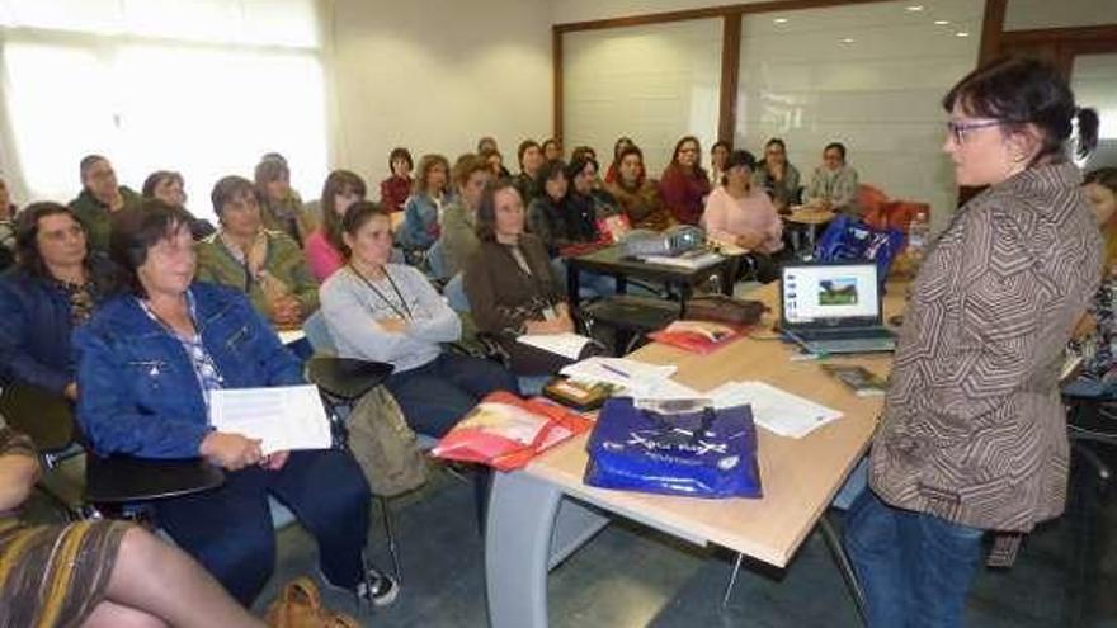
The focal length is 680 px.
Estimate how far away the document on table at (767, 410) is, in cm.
174.7
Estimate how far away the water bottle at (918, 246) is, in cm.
333.8
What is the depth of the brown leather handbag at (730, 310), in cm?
247.9
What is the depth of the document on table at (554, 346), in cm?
268.2
